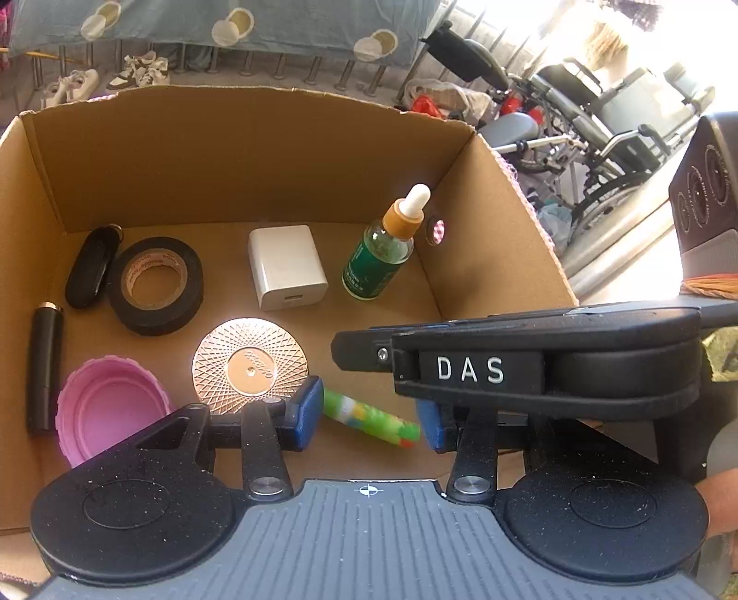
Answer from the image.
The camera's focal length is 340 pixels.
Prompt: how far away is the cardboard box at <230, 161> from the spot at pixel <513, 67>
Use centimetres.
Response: I'd say 172.0 centimetres.

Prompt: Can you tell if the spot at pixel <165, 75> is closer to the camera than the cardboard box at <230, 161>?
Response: No

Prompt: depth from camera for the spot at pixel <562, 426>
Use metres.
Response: Its depth is about 0.080 metres.

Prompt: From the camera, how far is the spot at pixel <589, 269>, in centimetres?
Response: Roughly 101.9 centimetres from the viewpoint.

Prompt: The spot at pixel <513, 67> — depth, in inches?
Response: Close to 51.2 inches.

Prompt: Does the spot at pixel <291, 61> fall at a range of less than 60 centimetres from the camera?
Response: No

